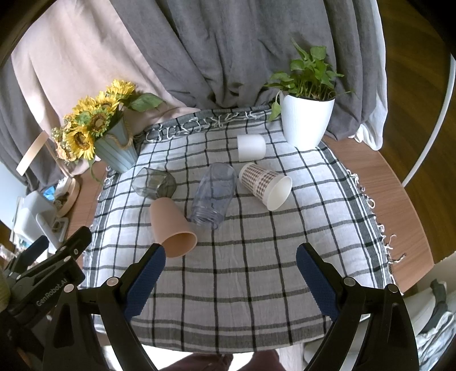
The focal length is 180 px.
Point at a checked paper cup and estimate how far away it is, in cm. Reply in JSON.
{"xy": [265, 185], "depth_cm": 31.1}
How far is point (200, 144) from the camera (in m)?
0.506
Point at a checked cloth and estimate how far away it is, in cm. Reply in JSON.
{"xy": [242, 271], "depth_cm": 28.6}
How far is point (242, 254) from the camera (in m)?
0.304
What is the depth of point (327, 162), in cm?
39.6
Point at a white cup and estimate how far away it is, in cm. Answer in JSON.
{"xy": [251, 148], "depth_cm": 39.2}
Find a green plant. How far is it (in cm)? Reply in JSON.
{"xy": [305, 120], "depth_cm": 35.5}
